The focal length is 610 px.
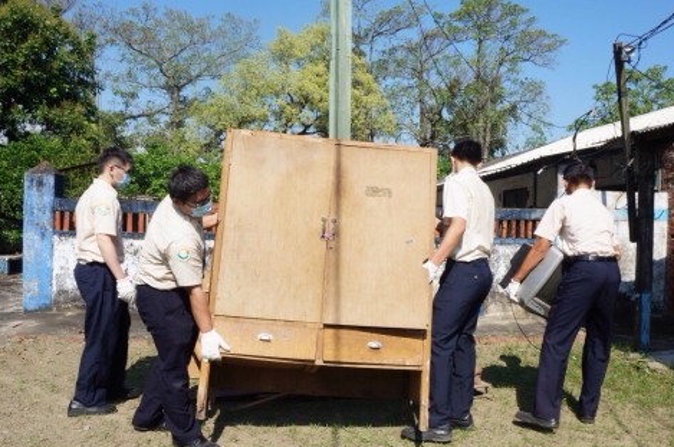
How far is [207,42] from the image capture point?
114 ft

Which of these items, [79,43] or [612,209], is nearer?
[612,209]

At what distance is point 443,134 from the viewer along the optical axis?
34.6 m

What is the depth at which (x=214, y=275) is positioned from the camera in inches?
144

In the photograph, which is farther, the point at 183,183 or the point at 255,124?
the point at 255,124

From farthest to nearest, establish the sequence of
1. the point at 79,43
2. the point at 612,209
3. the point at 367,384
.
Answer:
1. the point at 79,43
2. the point at 612,209
3. the point at 367,384

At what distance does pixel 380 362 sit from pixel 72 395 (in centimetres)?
261

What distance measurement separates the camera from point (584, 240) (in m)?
4.25

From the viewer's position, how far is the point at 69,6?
3071 centimetres

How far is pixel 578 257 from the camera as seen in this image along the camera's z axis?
428 cm

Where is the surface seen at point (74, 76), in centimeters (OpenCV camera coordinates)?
(-728, -405, 1722)

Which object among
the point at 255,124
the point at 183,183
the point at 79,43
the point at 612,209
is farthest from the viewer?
the point at 255,124

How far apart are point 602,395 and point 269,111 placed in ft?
76.2

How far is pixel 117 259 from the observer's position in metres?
4.23

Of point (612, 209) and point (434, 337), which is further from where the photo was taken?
point (612, 209)

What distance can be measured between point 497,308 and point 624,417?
167 inches

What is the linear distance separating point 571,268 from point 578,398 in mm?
1266

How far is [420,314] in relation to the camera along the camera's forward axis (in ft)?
12.1

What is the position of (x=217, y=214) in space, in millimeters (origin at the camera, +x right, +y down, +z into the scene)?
(-737, -52, 3806)

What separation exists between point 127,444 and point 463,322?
2267 millimetres

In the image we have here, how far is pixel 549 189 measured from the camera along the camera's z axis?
46.7 ft

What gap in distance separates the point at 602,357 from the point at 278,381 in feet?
7.60

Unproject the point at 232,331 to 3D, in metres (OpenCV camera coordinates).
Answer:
(-0.62, 0.64, 3.61)
